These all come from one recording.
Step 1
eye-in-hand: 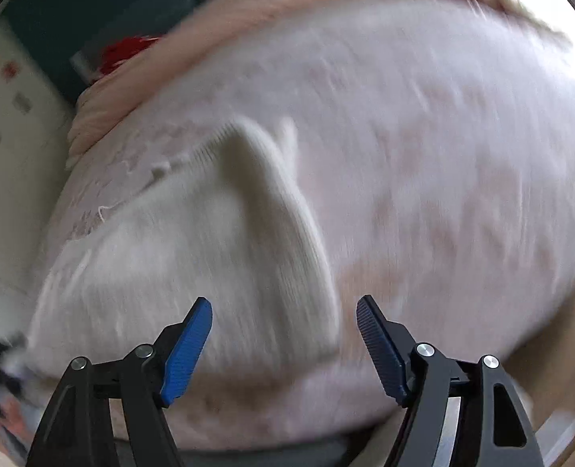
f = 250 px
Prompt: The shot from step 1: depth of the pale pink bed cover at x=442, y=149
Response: 18.7 cm

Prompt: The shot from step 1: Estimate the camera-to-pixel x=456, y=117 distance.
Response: 19.8 cm

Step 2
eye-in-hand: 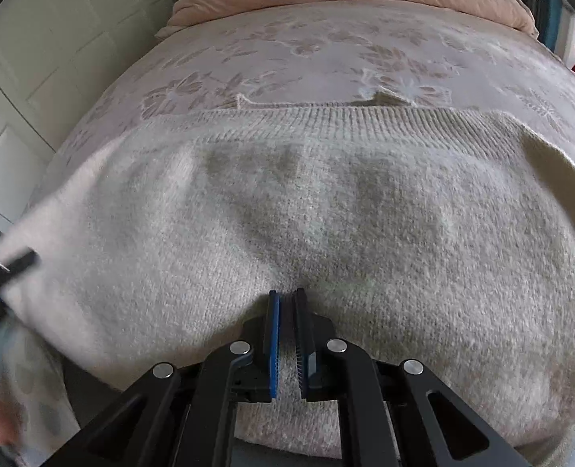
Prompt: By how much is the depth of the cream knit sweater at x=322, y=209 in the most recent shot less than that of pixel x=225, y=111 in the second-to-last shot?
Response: 22.9 cm

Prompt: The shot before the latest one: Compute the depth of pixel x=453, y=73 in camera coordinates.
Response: 23.3 cm

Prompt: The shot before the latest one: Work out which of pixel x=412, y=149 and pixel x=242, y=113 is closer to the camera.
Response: pixel x=412, y=149

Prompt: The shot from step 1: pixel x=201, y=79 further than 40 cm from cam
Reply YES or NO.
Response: YES

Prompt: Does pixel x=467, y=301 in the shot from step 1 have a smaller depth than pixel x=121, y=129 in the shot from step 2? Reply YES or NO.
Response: YES

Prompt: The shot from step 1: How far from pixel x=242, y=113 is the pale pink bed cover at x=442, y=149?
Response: 27.1 cm

